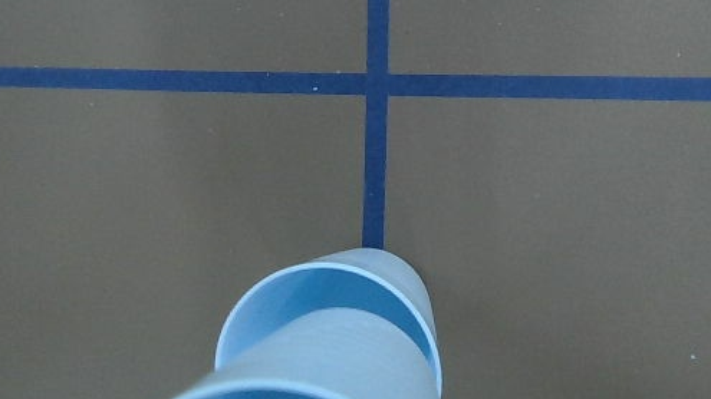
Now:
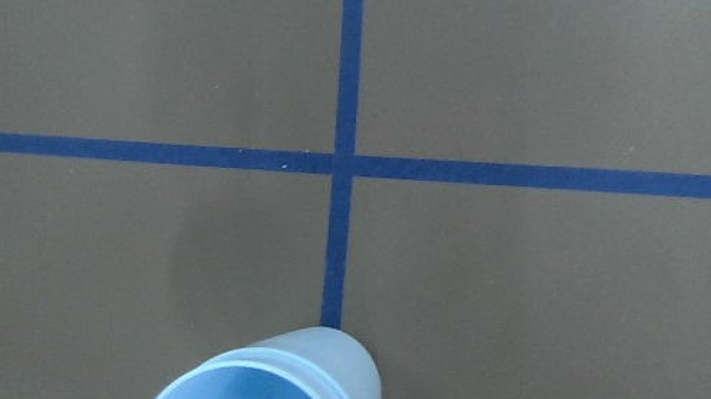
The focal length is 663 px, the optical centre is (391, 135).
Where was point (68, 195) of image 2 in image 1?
[89, 130]
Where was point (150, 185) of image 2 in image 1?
[175, 115]
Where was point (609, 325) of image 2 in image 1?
[657, 233]
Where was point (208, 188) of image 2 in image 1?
[238, 115]
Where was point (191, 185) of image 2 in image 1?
[219, 113]
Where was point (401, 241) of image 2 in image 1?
[441, 160]
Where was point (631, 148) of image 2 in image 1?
[677, 53]
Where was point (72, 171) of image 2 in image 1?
[92, 104]
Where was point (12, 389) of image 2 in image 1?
[47, 328]
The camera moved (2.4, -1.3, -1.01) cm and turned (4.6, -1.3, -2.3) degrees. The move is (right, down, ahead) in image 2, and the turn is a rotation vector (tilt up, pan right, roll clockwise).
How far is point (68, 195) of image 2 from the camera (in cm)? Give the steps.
Same point in image 1: (89, 130)
Lens distortion: small
Corrected for the turn = (89, 130) rotated by (-4.6, 1.3, 2.3) degrees = (106, 171)
Parallax in x = 106 - 68 = 38 px
Pixels from centre = 106 - 391 = -285 px
Depth = (focal length * move right - pixels from centre * move ahead) / parallax = (663 * 2.4 - (-285) * (-1.01)) / 38 = (1591.2 - 287.85) / 38 = 1303.35 / 38 = 34.3 cm
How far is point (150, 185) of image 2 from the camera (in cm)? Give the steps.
Same point in image 1: (175, 115)
Lens distortion: small
Corrected for the turn = (175, 115) rotated by (-4.6, 1.3, 2.3) degrees = (191, 160)
Parallax in x = 191 - 150 = 41 px
Pixels from centre = 191 - 391 = -200 px
Depth = (focal length * move right - pixels from centre * move ahead) / parallax = (663 * 2.4 - (-200) * (-1.01)) / 41 = (1591.2 - 202) / 41 = 1389.2 / 41 = 33.9 cm
